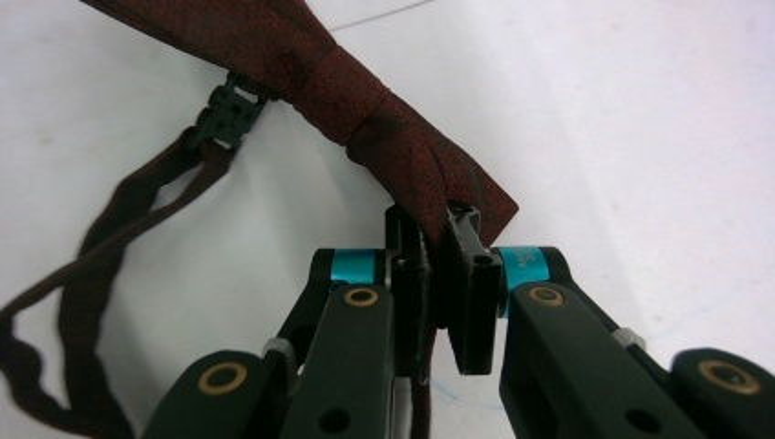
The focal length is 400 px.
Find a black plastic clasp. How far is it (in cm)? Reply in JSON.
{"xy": [223, 114], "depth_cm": 11.0}
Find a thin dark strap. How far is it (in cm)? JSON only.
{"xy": [86, 275], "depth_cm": 10.5}
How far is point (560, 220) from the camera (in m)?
0.13
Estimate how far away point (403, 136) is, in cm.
8.8
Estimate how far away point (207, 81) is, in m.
0.11
